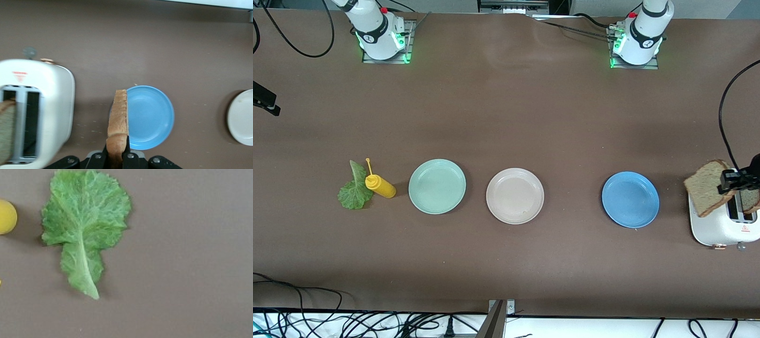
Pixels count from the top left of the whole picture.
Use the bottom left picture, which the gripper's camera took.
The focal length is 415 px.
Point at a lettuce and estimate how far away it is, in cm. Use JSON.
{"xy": [83, 223], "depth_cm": 54.5}
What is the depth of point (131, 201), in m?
0.56
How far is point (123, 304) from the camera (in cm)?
58.1
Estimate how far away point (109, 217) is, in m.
0.55
